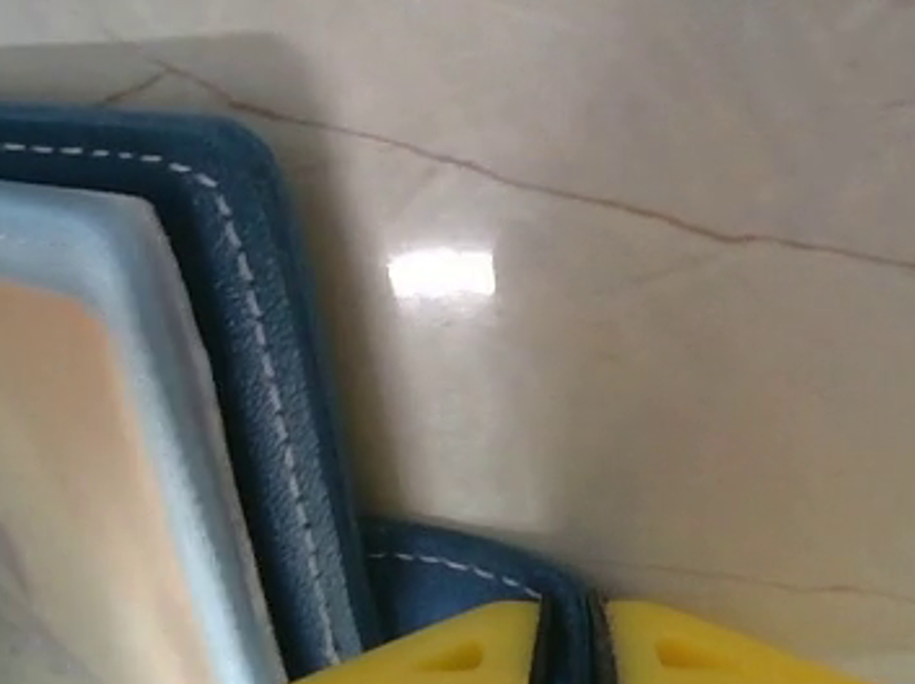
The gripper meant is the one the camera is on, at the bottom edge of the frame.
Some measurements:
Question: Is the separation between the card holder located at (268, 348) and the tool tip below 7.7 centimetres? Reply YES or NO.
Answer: YES

